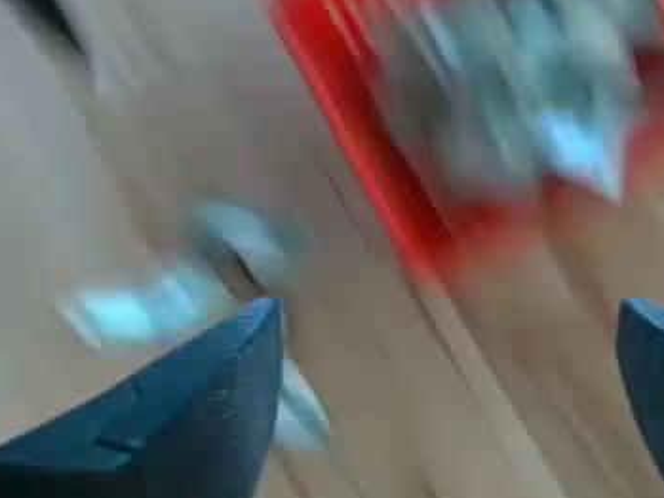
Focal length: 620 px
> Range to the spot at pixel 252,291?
Roughly 10.4 inches.
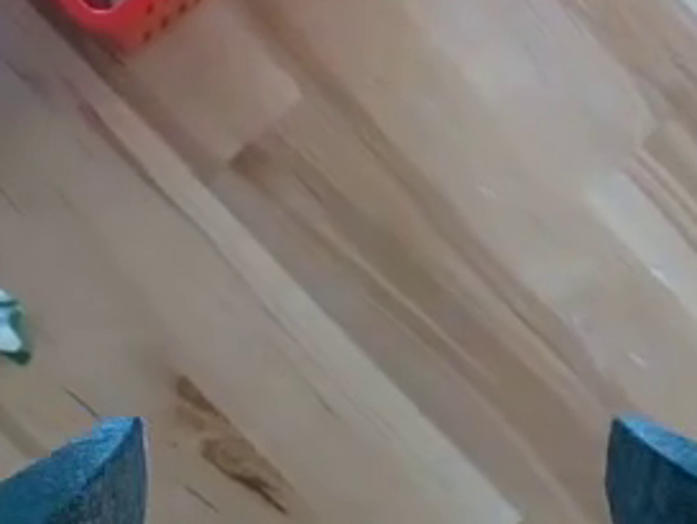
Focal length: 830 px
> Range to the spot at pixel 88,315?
Roughly 9.6 inches.
